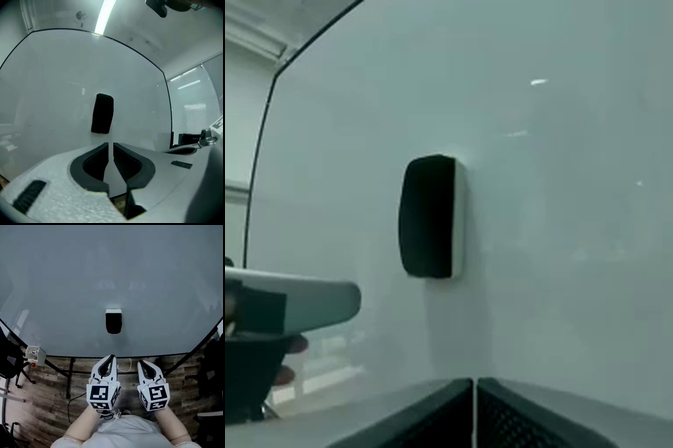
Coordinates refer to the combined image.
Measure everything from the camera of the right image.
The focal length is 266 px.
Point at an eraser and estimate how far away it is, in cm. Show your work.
Pixel: (427, 216)
Edges: (431, 156), (431, 278)
Size in pixels = 278 − 156 = 122 px
Real size ≈ 10.3 cm
Distance from the camera = focal length × real size ÷ size in pixels = 266 × 10.3 ÷ 122 = 22.5 cm
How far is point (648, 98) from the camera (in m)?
0.171
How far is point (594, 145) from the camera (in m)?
0.193
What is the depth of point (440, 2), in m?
0.284
